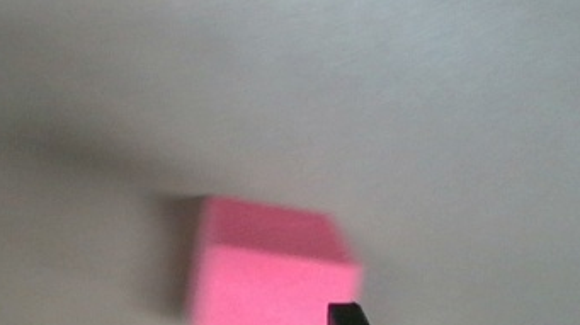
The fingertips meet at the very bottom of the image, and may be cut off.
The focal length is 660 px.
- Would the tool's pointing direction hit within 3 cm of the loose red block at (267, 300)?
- no
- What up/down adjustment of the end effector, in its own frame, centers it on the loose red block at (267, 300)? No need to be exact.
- 3 cm down
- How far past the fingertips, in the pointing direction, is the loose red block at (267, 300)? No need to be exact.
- 8 cm
